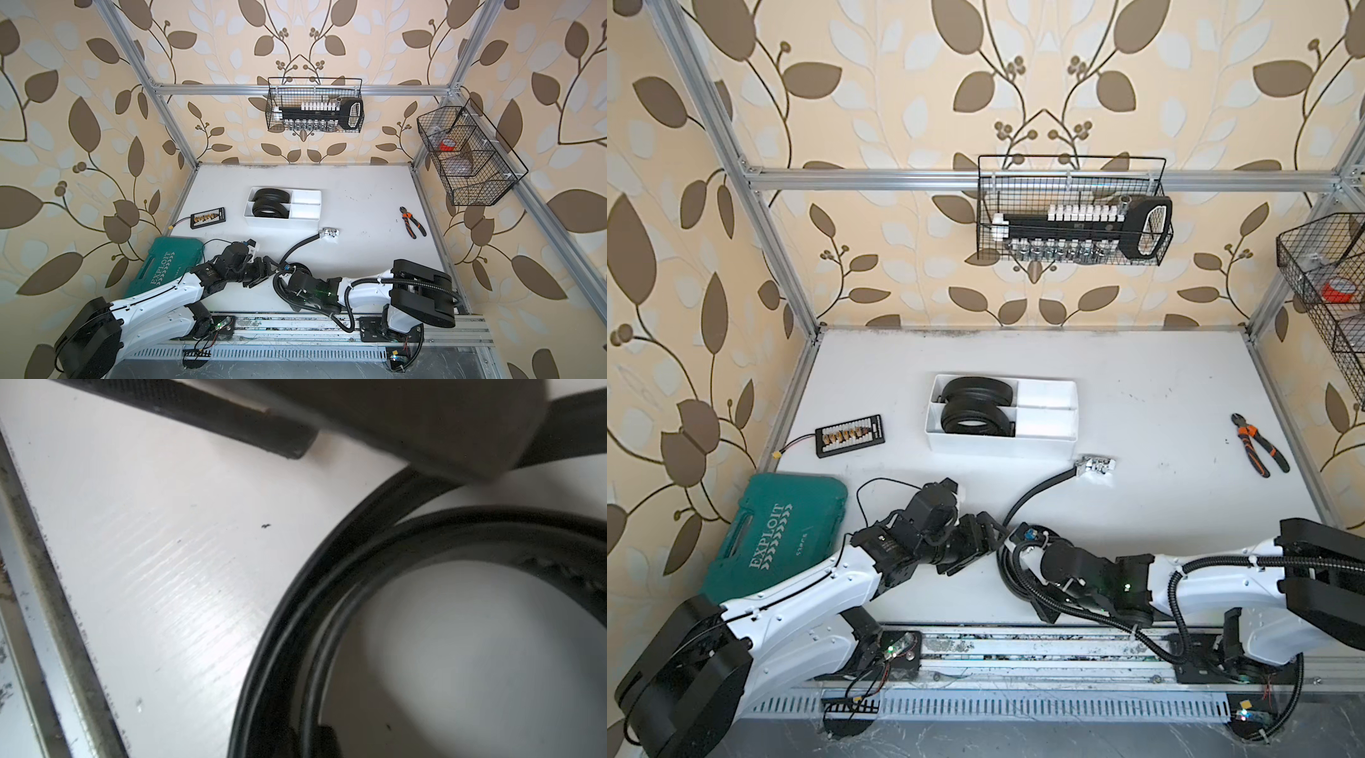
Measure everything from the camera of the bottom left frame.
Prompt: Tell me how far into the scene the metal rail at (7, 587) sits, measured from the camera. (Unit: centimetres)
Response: 16.8cm.

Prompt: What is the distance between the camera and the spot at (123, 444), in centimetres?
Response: 16.9cm.

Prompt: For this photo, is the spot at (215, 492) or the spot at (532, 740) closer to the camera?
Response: The spot at (532, 740).

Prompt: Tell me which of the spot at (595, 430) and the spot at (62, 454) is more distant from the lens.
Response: The spot at (62, 454).

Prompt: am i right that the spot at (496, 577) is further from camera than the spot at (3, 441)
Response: No.

